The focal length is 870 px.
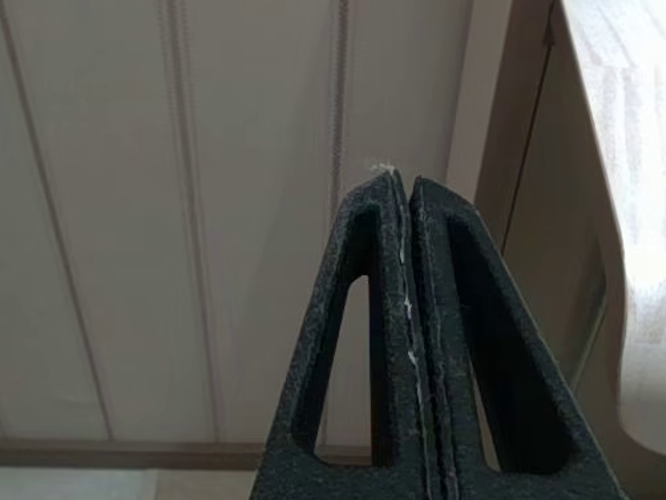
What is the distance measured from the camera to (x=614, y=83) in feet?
1.065

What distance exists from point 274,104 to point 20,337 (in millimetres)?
380

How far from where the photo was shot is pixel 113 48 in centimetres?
54.2

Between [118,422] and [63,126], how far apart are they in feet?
1.347

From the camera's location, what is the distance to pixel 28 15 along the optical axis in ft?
1.725

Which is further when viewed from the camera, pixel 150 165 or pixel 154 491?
pixel 154 491

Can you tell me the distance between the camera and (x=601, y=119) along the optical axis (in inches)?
12.28

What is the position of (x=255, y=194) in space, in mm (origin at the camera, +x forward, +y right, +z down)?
(635, -56, -41)

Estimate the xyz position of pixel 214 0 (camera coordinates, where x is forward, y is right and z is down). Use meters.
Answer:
(0.511, -0.070, -0.149)

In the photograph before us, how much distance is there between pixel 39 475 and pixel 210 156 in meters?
0.559

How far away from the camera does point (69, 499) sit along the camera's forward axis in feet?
3.171

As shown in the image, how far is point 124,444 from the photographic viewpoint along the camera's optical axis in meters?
0.935

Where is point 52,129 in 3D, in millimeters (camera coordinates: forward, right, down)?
(597, -196, -84)

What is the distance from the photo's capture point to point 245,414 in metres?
0.878

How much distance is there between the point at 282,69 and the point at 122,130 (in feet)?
0.416

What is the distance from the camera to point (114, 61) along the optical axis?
54.9cm

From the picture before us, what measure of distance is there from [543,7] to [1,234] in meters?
0.469

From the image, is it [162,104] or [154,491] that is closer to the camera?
[162,104]

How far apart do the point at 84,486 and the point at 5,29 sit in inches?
23.72

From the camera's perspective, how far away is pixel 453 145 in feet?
1.907
